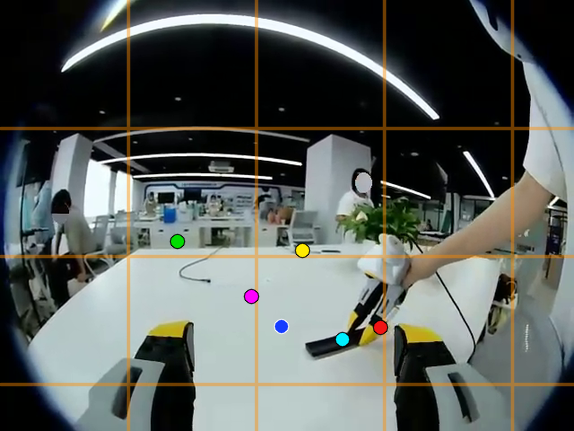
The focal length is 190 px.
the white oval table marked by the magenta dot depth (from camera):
0.501 meters.
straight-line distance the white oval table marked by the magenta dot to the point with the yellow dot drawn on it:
0.672 meters.
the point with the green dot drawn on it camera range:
2.235 meters.
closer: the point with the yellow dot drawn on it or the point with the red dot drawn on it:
The point with the red dot drawn on it.
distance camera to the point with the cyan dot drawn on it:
0.306 meters.
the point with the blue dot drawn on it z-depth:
0.372 meters.
